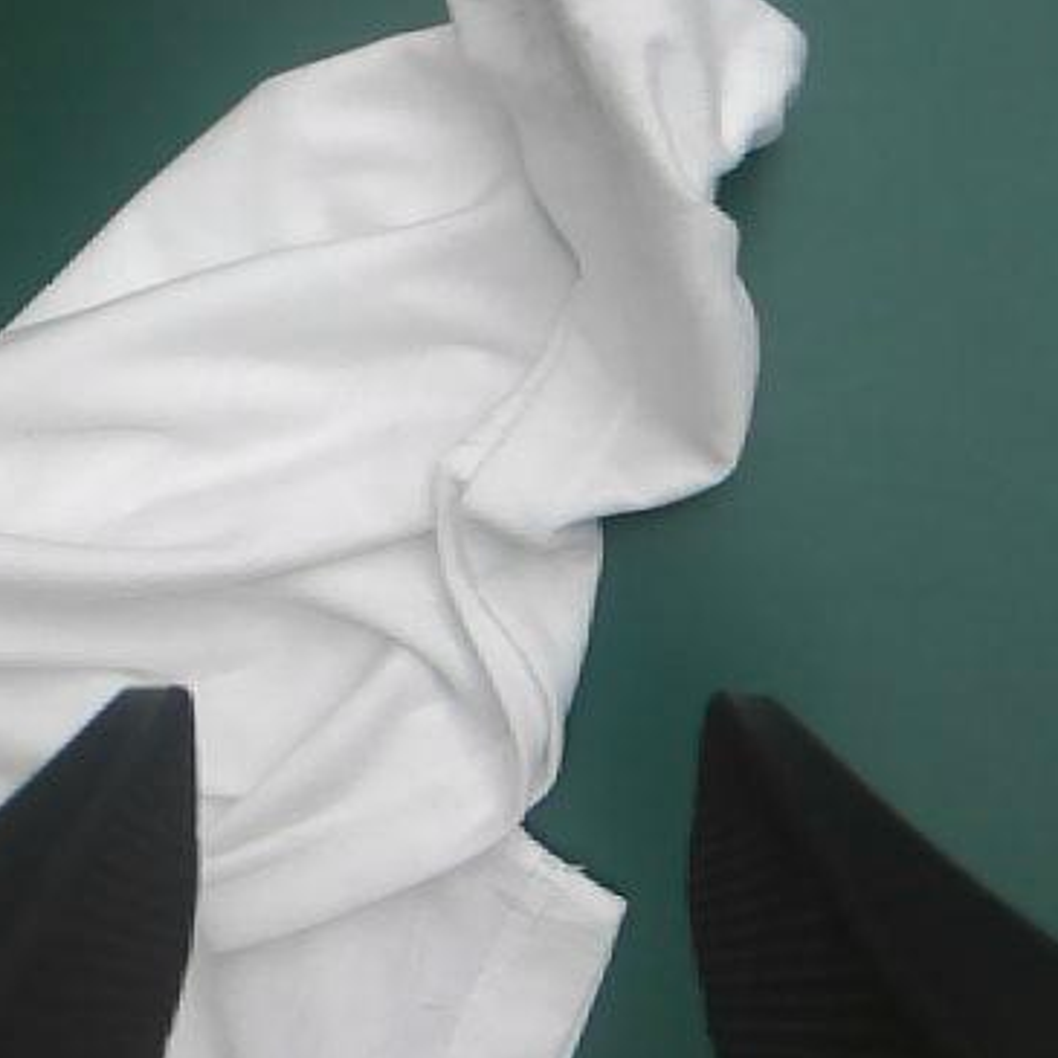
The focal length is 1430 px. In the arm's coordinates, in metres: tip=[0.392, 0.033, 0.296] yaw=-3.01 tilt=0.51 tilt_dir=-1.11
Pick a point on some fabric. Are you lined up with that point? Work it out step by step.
Fabric: at (300, 447)
Going straight down, the gripper lands at: (588, 665)
Error right in the image ~ -0.069 m
Error up in the image ~ 0.050 m
Image right, in the arm's axes = (cos(yaw), sin(yaw)) = (cos(-3.01), sin(-3.01)) = (-0.991, -0.131)
Image up, in the arm's axes = (-sin(yaw), cos(yaw)) = (0.131, -0.991)
Move = error right * image right + error up * image up = -0.069 * (-0.991, -0.131) + 0.050 * (0.131, -0.991) = (0.075, -0.041) m
Target = tip + move = (0.392, 0.033) + (0.075, -0.041) = (0.467, -0.008) m
Length of the move = sqrt(0.075**2 + (-0.041)**2) = 0.085 m
Lined up (within 0.02 m)? 0.085 >= 0.02, so no
